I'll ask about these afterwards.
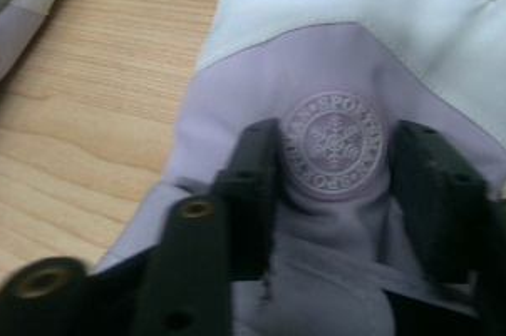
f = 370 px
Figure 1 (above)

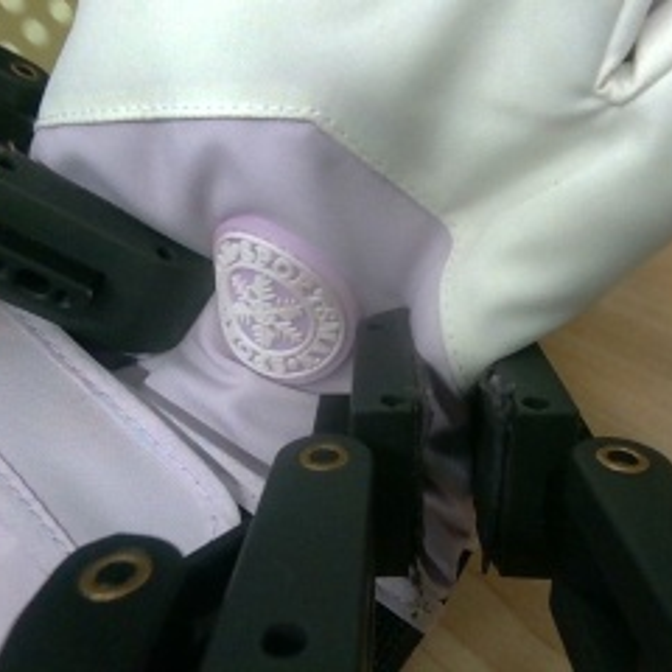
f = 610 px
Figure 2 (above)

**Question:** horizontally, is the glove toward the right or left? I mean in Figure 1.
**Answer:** right

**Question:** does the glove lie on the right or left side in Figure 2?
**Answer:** right

